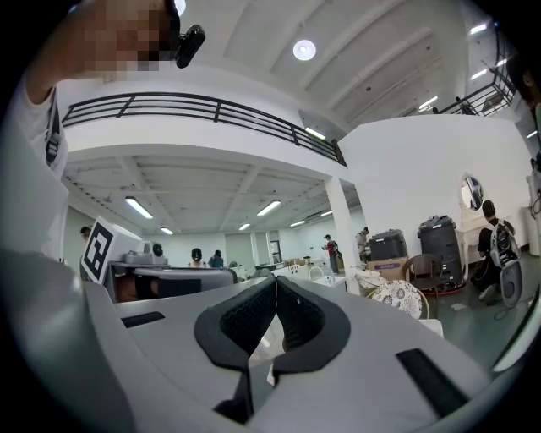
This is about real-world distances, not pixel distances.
As the crow flies, the point at x=238, y=197 to the point at x=373, y=217 is 2.92 meters.
The point at x=291, y=195 has a depth from the camera of 3.46 meters.
The point at x=361, y=176 lies at roughly 2.53 meters from the camera.
The point at x=272, y=224 has a depth from the camera of 5.59 meters.
